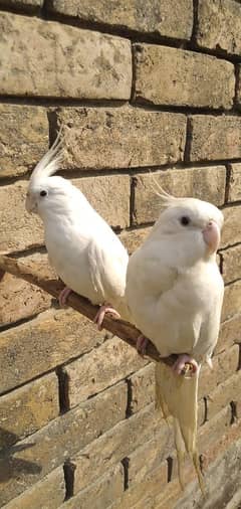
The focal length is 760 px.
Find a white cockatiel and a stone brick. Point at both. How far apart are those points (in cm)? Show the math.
White cockatiel: at (179, 306), depth: about 77.4 cm
Stone brick: at (122, 137), depth: about 111.0 cm
Gap in the image plane: about 23.1 cm
Depth gap = 111.0 - 77.4 = 33.6 cm
Total distance = sqrt(gap in the image plane^2 + depth gap^2) = sqrt(23.1^2 + 33.6^2) = 40.8 cm
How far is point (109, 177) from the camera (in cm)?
111.1
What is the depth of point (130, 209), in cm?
116.8
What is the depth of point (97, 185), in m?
1.093
